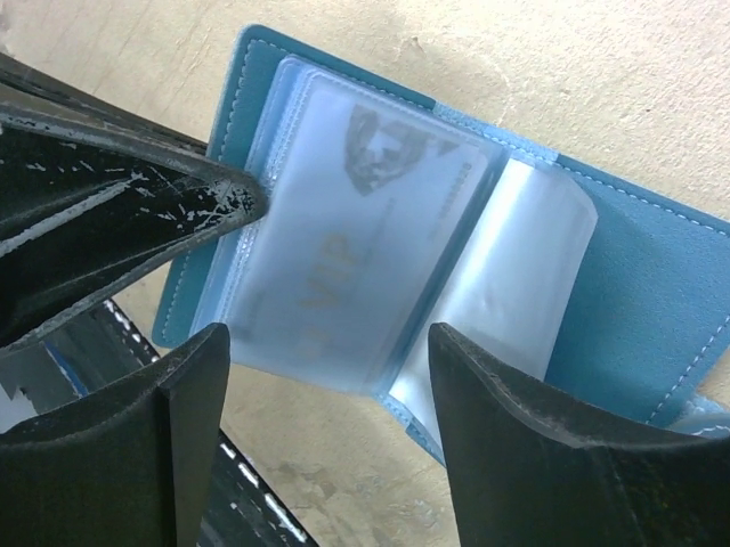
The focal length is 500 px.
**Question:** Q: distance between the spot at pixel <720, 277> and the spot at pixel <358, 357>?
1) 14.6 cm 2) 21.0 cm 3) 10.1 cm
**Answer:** 3

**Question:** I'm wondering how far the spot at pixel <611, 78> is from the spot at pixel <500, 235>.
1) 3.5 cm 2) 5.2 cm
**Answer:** 2

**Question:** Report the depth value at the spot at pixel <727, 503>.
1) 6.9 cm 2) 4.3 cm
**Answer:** 2

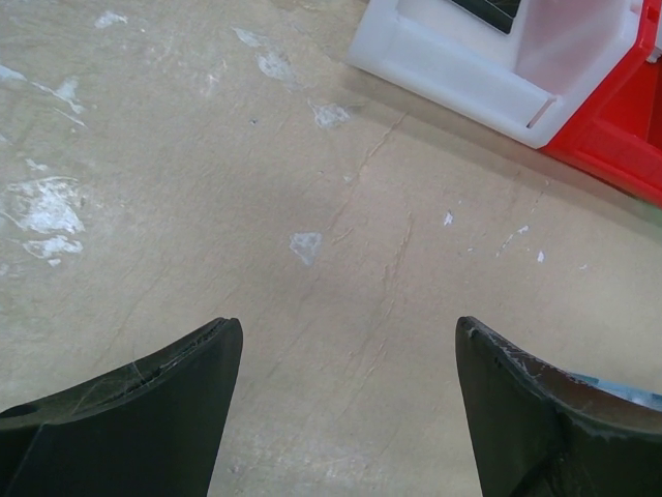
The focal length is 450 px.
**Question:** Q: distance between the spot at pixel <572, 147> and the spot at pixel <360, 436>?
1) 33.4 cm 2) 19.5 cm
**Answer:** 2

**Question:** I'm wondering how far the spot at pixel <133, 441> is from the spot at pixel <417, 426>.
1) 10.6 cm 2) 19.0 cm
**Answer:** 2

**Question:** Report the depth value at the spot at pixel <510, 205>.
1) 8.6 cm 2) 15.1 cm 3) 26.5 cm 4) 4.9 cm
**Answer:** 3

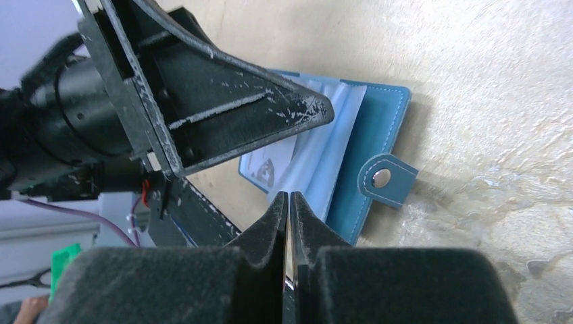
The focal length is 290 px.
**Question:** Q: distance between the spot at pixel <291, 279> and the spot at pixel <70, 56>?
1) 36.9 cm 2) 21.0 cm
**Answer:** 2

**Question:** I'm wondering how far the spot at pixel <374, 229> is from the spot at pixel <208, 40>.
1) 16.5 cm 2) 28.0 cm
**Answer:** 1

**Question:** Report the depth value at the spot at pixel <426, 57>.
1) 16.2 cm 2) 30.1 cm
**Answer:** 1

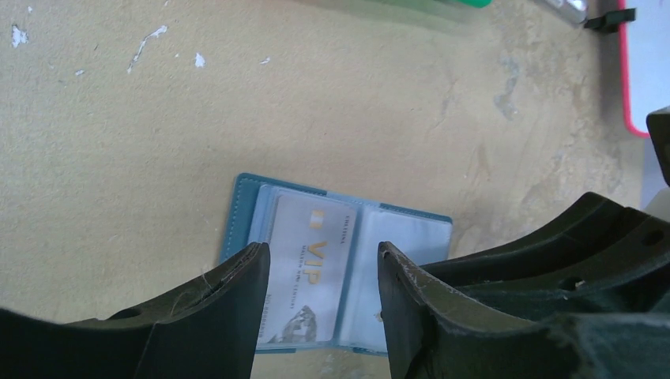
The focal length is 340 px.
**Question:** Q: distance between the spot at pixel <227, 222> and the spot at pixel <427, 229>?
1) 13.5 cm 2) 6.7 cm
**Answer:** 1

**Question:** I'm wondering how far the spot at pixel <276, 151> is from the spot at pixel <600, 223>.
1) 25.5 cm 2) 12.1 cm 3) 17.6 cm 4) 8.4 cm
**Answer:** 3

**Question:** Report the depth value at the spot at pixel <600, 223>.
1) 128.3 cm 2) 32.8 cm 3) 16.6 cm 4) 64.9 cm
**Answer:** 3

